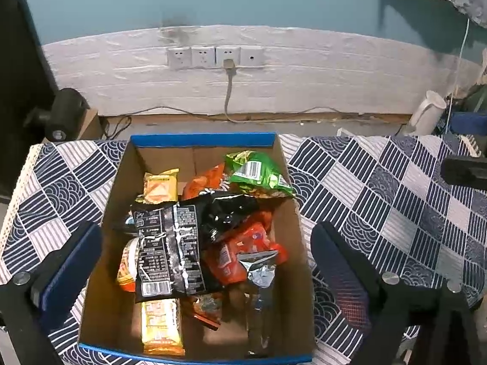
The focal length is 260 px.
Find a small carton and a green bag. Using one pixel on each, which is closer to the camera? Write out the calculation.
Small carton: at (92, 126), depth ≈ 99.8 cm
Green bag: at (256, 174), depth ≈ 30.0 cm
Comparison: 30.0 < 99.8
Closer to the camera: green bag
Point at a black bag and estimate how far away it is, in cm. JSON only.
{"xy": [171, 251], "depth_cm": 23.9}
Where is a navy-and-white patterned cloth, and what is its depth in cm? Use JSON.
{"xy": [386, 202], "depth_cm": 40.2}
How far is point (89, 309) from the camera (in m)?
0.219
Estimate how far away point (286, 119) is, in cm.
107.4
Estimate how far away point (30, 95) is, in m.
0.805
